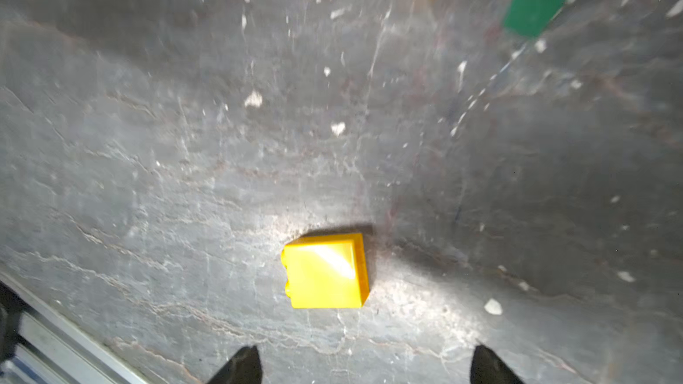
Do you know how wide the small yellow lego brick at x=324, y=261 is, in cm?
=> 4.0
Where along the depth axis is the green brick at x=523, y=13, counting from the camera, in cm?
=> 11.6
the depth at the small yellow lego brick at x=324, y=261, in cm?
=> 14.5
